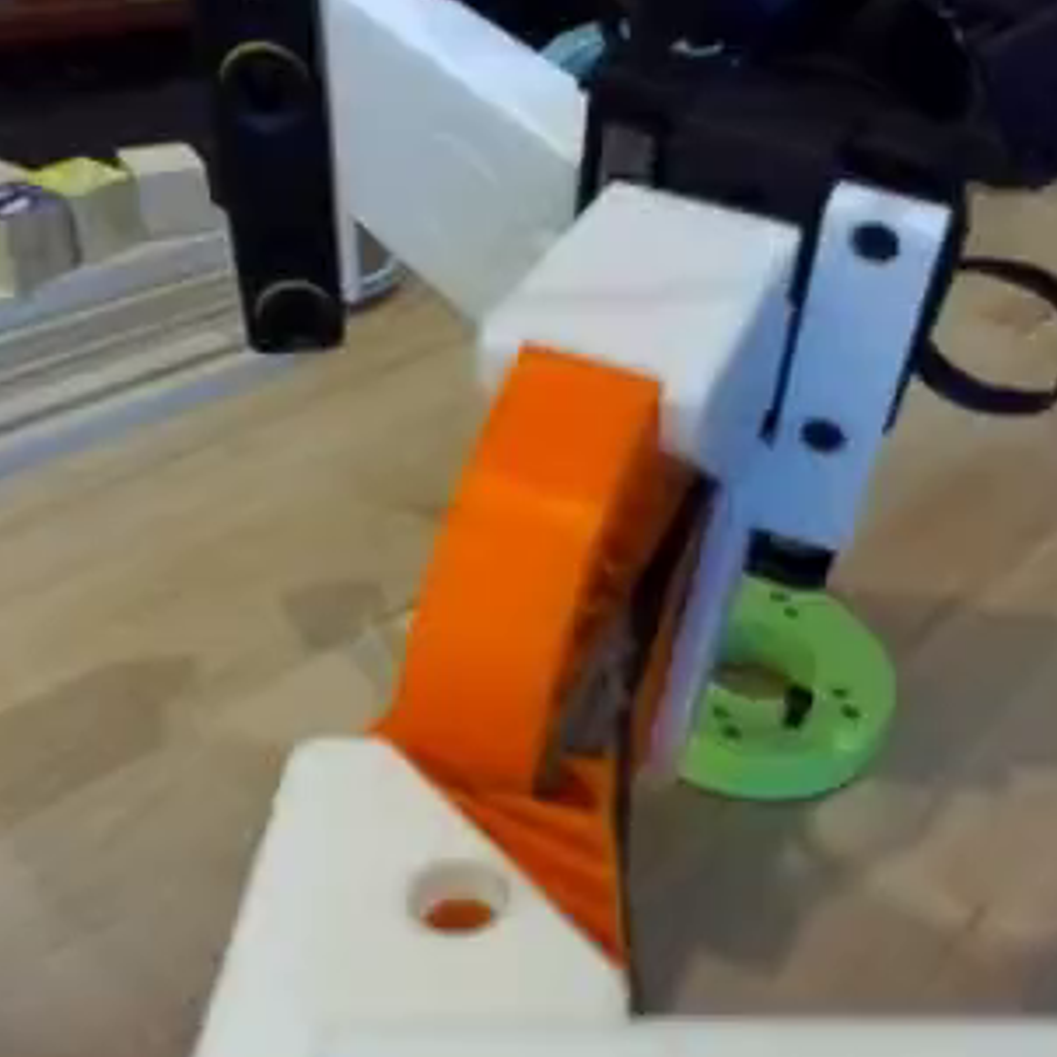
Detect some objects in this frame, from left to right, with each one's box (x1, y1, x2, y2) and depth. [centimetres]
1. small wooden block: [35, 158, 147, 262], 51.5 cm
2. small wooden block: [119, 144, 220, 238], 53.5 cm
3. green ring: [679, 578, 896, 802], 37.5 cm

